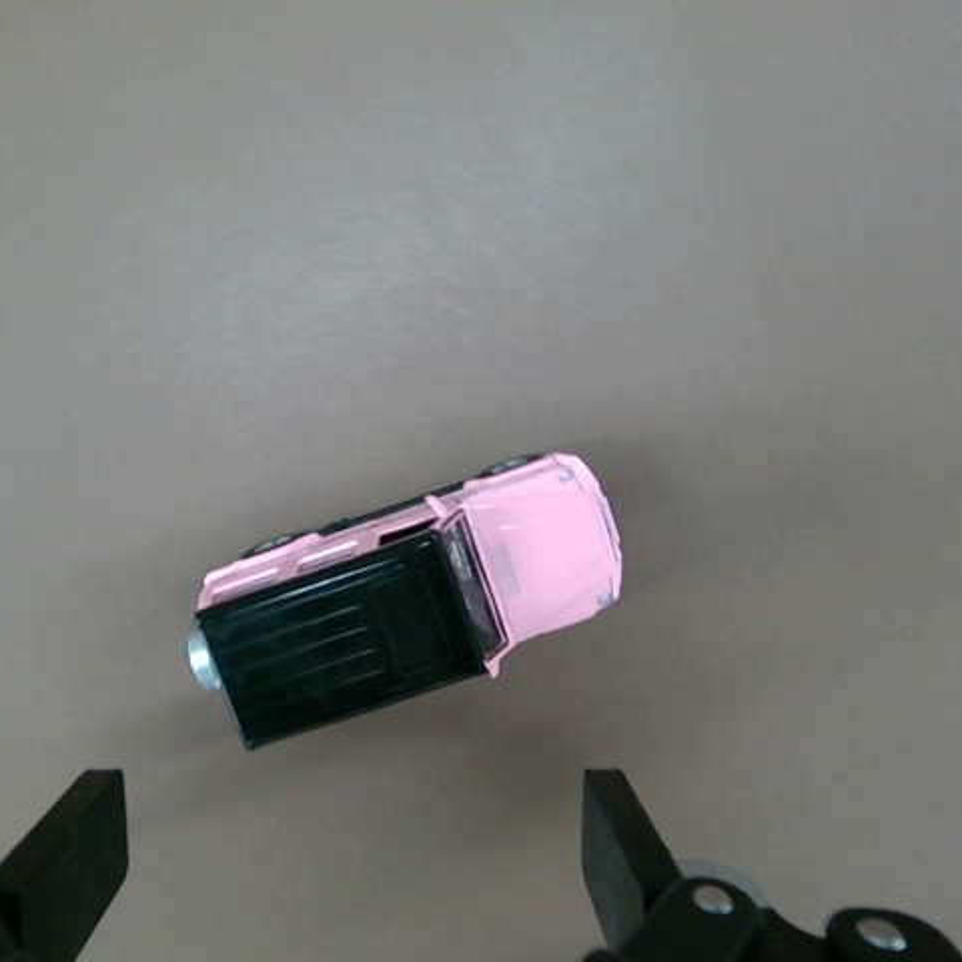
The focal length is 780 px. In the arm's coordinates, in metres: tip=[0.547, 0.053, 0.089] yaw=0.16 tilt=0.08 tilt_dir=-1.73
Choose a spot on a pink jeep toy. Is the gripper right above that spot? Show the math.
Pink jeep toy: pixel (343, 620)
Going straight down, the gripper lands at: (372, 684)
Gap right in the picture ≈ -0.008 m
Gap up in the picture ≈ 0.019 m
Picture right, in the arm's axes = (cos(yaw), sin(yaw)) = (cos(0.16), sin(0.16)) = (0.987, 0.159)
Picture up, in the arm's axes = (-sin(yaw), cos(yaw)) = (-0.159, 0.987)
Move = gap right * picture right + gap up * picture up = -0.008 * (0.987, 0.159) + 0.019 * (-0.159, 0.987) = (-0.011, 0.017) m
New position = tip + move = (0.547, 0.053) + (-0.011, 0.017) = (0.536, 0.070) m
Distance to move = sqrt((-0.011)^2 + 0.017^2) = 0.02025 m
Lined up (within 0.02 m)? 0.02025 >= 0.02, so no
